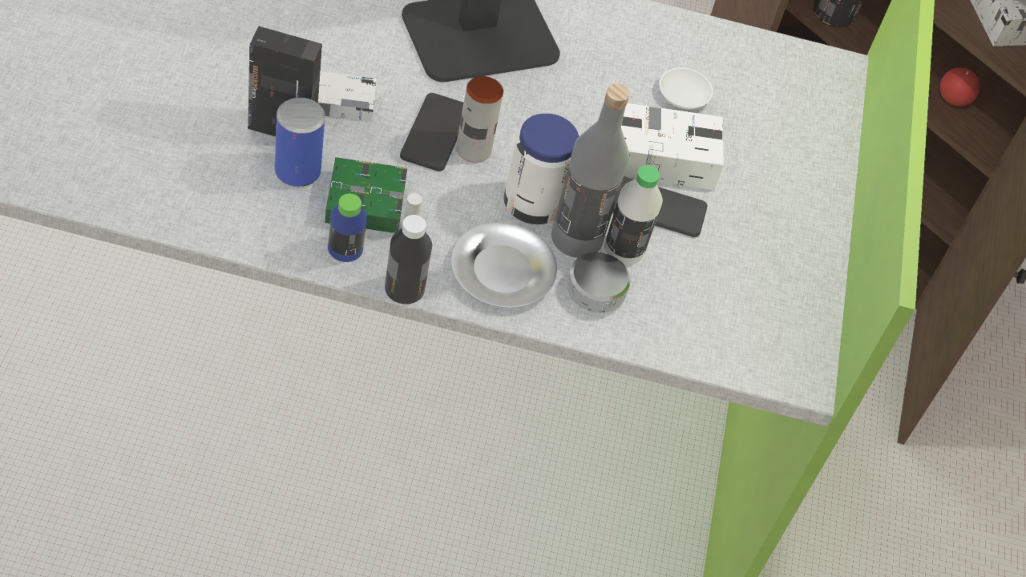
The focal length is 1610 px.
Q1. Estimate the distance from the camera to the bottle at pixel [635, 217]. A rough figure will do.
A1. Approximately 2.2 metres.

Q2. Estimate the distance from the camera to the can at pixel [598, 282]. A rough figure will do.
A2. Approximately 2.2 metres.

Q3. Estimate the distance from the camera to the jar at pixel [539, 167]. A rough figure will do.
A3. Approximately 2.2 metres.

Q4. Estimate the distance from the camera to the surface at [325, 92]. A rough figure will do.
A4. Approximately 2.4 metres.

Q5. Estimate the distance from the camera to the surface at [696, 145]. A rough figure will do.
A5. Approximately 2.4 metres.

Q6. Estimate the distance from the camera to the surface at [506, 280]. A rough figure will do.
A6. Approximately 2.2 metres.

